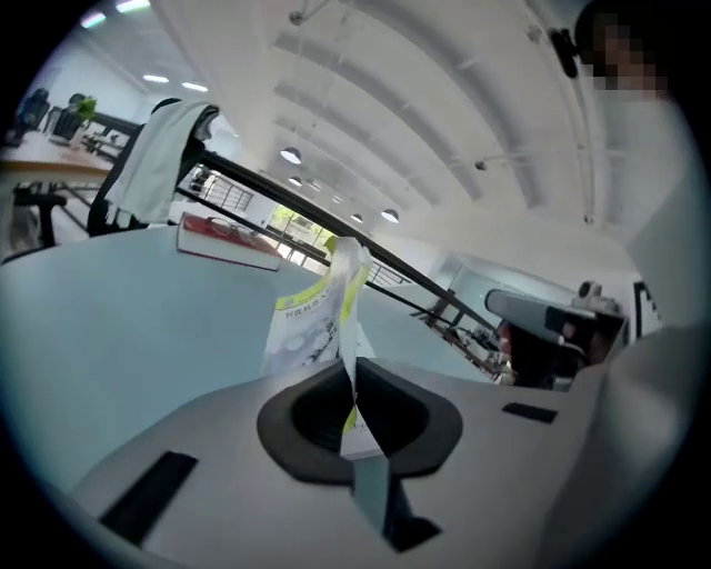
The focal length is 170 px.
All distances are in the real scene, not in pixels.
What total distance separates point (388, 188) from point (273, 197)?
19.285 feet

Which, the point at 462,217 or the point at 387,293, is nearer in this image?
the point at 387,293

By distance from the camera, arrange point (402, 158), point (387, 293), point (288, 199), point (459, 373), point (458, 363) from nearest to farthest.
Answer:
point (459, 373) → point (458, 363) → point (288, 199) → point (387, 293) → point (402, 158)

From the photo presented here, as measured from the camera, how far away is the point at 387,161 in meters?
4.170

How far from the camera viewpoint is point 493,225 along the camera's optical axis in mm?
3381

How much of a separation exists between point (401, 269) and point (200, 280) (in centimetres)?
104.4

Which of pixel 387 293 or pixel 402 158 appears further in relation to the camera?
pixel 402 158

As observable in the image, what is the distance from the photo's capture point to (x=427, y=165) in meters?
3.625

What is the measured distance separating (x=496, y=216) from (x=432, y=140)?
2.445m

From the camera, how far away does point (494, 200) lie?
323.1cm

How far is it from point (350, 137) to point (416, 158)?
1.809 meters

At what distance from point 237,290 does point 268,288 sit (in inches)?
3.33

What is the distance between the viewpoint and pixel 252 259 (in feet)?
1.302

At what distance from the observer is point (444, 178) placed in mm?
3713

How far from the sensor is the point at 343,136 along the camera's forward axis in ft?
12.327

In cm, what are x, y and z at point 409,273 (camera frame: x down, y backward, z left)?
(-4.9, -112.3, -38.0)

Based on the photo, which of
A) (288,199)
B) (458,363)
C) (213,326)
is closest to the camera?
(213,326)

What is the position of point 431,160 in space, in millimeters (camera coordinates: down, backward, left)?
(-2957, -3371, -1894)

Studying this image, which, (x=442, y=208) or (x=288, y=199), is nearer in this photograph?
(x=288, y=199)

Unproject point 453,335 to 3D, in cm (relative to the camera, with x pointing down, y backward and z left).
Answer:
(48.4, -132.9, -88.8)

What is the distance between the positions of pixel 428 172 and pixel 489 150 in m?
1.910

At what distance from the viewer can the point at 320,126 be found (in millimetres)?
3635

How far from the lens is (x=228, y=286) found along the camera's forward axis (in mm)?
270
